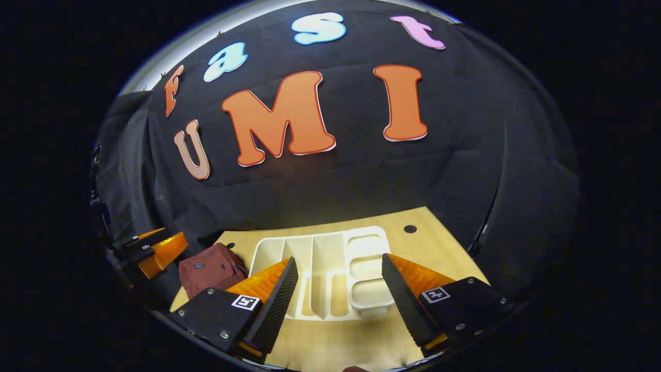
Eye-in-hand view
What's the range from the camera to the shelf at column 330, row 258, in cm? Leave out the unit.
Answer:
42.5
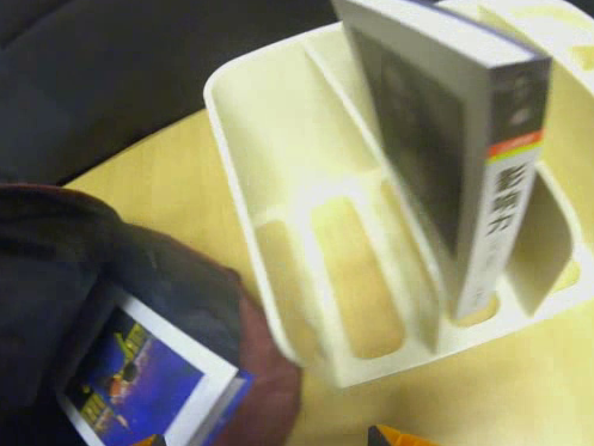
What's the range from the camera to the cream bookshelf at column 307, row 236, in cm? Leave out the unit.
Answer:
37.5
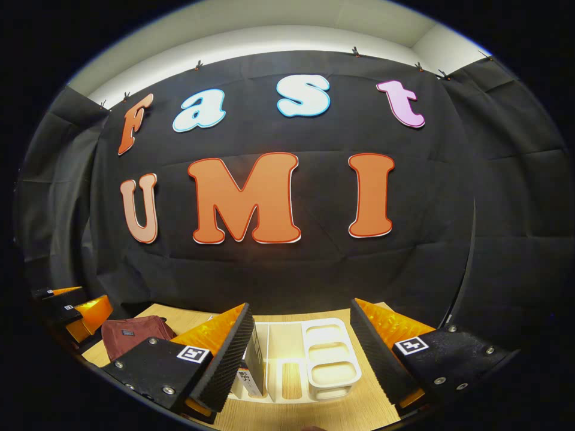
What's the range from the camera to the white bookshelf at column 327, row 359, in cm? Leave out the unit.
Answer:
28.8
